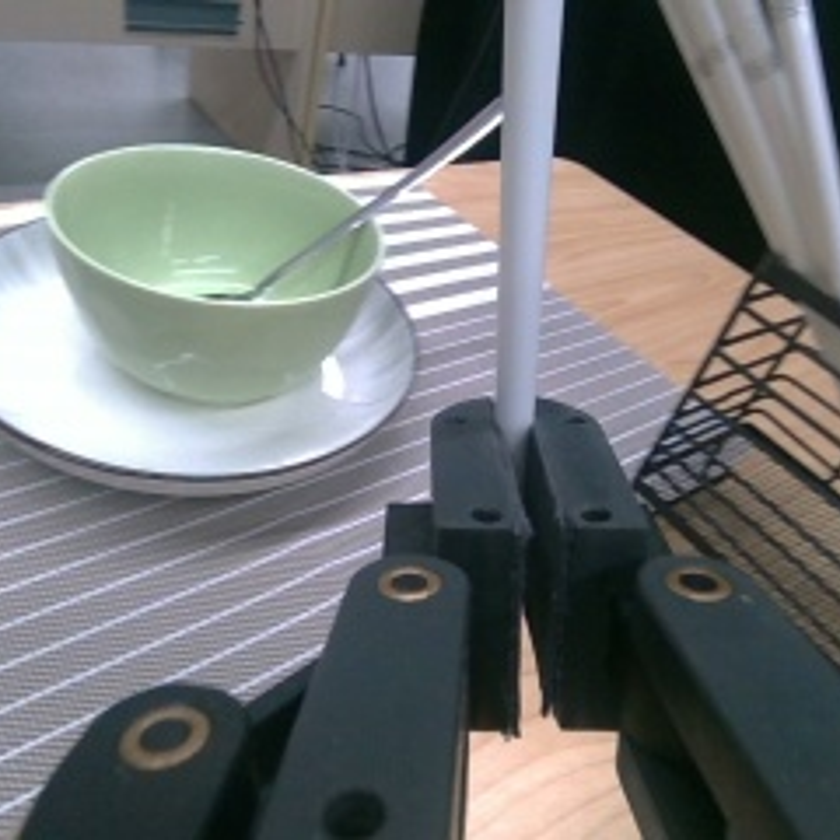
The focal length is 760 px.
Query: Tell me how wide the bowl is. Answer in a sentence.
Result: The physical width of the bowl comes out to 111 millimetres.
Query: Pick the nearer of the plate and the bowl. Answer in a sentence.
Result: When the plate and the bowl are compared by distance to the camera, the closer is the plate.
